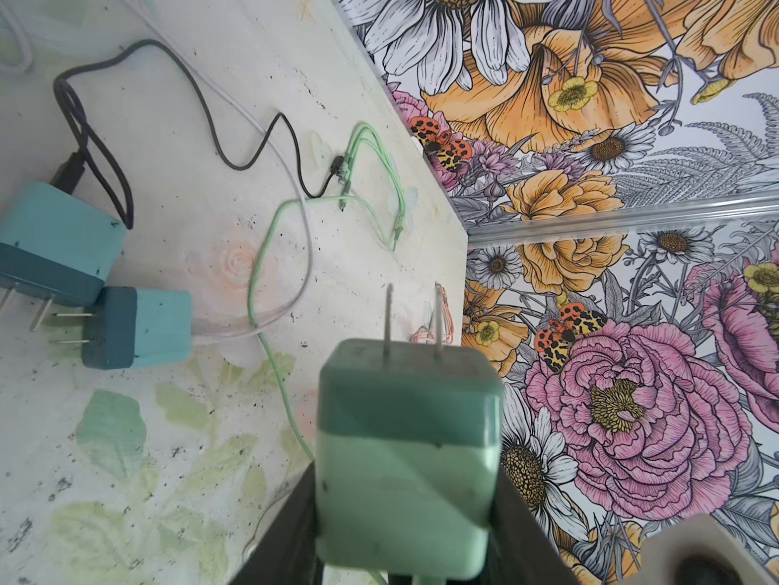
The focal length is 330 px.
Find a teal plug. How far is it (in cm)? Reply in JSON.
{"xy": [409, 400], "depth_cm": 7.0}
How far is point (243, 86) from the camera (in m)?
0.280
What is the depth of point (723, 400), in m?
0.590
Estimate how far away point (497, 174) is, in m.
0.689
